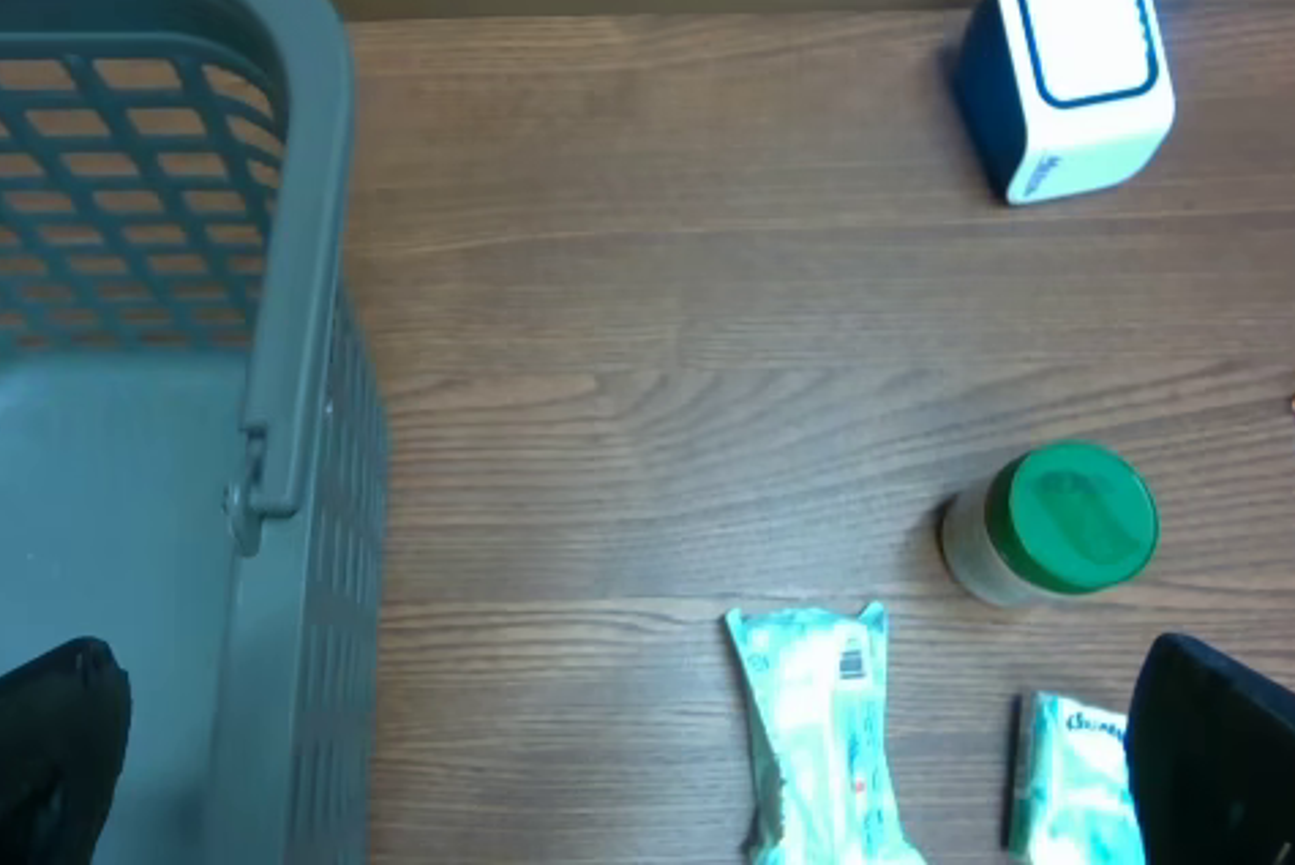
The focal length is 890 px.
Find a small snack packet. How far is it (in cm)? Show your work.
Location: (827, 822)
Endpoints: (750, 746), (885, 731)
Size in the image = sqrt((885 - 750)^2 + (746 - 731)^2) = 136 px
Real size ≈ 6.3 cm
Distance from the camera = focal length * real size / size in the image = 890 * 6.3 / 136 = 41.2 cm
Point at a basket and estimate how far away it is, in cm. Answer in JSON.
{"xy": [58, 432], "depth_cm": 47.7}
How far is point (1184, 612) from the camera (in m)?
0.454
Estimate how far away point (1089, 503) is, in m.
0.388
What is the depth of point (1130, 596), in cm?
45.7
